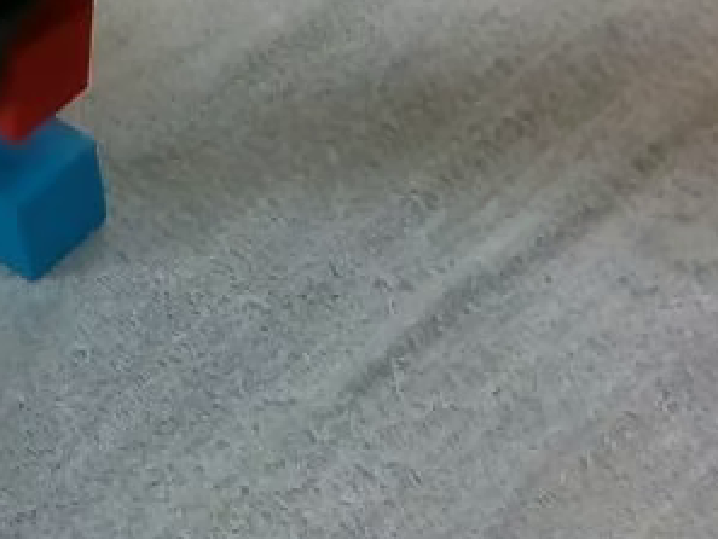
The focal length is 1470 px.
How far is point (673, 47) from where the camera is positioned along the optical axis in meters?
0.613

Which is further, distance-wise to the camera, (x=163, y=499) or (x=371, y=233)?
(x=371, y=233)

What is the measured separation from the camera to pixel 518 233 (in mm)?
541

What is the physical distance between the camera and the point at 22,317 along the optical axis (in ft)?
1.673

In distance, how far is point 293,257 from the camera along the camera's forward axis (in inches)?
20.90

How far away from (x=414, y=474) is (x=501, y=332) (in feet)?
0.222

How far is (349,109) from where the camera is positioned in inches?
23.02

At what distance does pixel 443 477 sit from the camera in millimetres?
468

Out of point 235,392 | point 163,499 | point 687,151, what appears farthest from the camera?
point 687,151

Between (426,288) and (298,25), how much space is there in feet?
0.502

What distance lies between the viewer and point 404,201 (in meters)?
0.551

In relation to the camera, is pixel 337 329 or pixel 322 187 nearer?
pixel 337 329

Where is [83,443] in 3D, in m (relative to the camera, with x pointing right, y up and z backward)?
(-0.090, -0.056, -0.474)

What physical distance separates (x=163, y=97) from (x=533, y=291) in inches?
6.73

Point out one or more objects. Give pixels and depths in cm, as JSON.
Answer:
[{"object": "blue cube", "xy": [22, 196], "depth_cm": 49.3}]

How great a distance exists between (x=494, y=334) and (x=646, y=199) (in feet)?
0.291

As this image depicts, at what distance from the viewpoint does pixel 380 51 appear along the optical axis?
608mm

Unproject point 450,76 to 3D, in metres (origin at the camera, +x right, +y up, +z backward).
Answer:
(0.037, 0.077, -0.599)
